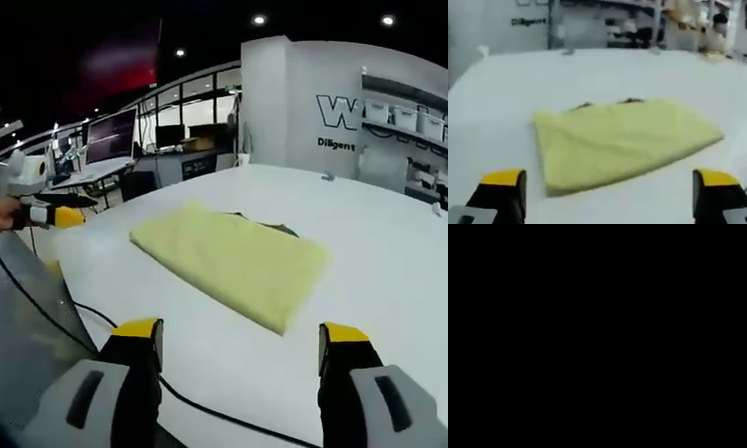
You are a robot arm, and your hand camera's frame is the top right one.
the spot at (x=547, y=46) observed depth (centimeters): 262
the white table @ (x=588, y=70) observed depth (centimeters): 73
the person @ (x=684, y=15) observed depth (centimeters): 145
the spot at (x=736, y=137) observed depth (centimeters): 34
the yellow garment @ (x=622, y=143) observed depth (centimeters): 33
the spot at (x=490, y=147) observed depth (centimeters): 29
